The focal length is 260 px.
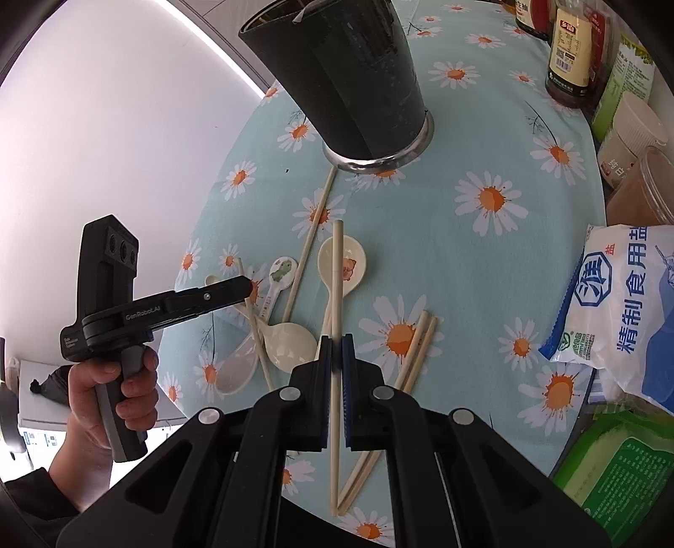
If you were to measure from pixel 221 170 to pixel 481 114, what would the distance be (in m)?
0.347

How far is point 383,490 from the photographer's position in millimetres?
157

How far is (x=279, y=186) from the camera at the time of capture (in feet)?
0.891

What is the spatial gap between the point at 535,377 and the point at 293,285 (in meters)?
0.215

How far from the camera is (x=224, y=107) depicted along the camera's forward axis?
4.058 feet

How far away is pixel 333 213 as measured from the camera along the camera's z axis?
0.767 feet

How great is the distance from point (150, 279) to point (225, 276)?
4.272ft

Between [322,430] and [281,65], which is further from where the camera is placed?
[281,65]

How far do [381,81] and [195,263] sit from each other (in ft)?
0.976

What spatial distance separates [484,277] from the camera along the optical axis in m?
0.168

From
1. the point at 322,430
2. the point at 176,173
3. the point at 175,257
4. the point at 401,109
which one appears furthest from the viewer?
the point at 175,257

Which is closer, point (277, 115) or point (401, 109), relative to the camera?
point (401, 109)

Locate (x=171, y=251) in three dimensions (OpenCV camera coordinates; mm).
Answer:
(-948, -163, 1280)

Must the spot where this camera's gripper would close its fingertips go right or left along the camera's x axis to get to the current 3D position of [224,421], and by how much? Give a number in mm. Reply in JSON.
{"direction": "left", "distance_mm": 35}

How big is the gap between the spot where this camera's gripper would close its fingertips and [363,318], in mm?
75

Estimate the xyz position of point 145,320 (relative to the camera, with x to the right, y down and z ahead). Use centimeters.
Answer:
(-12.5, 2.7, 13.6)

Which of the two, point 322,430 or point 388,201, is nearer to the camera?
point 322,430

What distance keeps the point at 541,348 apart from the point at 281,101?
43.7 cm

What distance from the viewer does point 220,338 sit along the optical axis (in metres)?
0.259

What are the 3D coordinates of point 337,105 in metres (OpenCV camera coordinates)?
(0.002, -0.126, 0.157)

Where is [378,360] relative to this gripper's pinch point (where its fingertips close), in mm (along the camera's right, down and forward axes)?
(32, 25, 59)

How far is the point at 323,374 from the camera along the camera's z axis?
0.091 m

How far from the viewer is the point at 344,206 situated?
0.759ft

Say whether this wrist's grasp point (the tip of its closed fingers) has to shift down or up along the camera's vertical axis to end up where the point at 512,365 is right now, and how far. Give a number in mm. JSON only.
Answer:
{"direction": "down", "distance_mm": 25}

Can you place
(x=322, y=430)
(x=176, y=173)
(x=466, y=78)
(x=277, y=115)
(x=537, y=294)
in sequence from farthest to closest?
1. (x=176, y=173)
2. (x=277, y=115)
3. (x=466, y=78)
4. (x=537, y=294)
5. (x=322, y=430)

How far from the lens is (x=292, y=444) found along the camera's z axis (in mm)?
65

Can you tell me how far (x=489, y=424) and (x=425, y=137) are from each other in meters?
0.249
